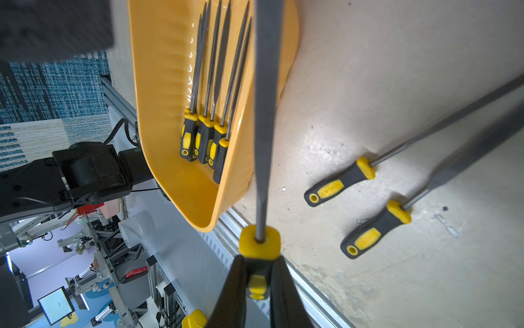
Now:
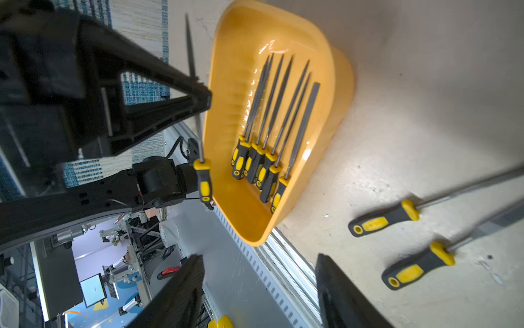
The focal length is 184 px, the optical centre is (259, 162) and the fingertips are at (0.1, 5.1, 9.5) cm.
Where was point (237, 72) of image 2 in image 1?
[169, 24]
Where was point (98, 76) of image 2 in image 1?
out of view
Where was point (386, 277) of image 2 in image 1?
[345, 245]
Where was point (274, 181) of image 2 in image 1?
[225, 156]
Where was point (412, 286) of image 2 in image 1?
[371, 251]
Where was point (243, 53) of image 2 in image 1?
[175, 2]
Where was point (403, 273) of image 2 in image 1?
[361, 239]
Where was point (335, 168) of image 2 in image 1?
[288, 133]
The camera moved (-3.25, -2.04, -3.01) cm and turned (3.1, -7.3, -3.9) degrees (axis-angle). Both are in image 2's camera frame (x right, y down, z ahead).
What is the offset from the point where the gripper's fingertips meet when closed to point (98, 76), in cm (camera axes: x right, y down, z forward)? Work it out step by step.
Match in image 1: out of view, so can't triangulate
Estimated depth ≈ 9.2 cm
Right of the camera ≈ -8.1 cm
Down from the camera ≈ -4.1 cm
From the fingertips = (right, down, depth) − fingertips = (-8.1, -4.1, 9.2) − (0.1, 5.1, 9.5) = (-8.2, -9.2, -0.3) cm
Between the fingers? no
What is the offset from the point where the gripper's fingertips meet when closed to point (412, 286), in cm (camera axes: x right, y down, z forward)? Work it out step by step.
Match in image 1: (371, 251)
Lens distortion: small
Without the rotation = (371, 251) rotated by (-3.1, 7.3, 3.9) degrees = (403, 282)
Shift in x = 403 − 412 = -9 px, too small to triangulate
Estimated depth ≈ 17.1 cm
Right of the camera ≈ 14.3 cm
Down from the camera ≈ 10.7 cm
From the fingertips = (right, down, depth) − fingertips = (14.3, 10.7, 17.1) − (0.1, 5.1, 9.5) = (14.2, 5.6, 7.6) cm
Between the fingers? no
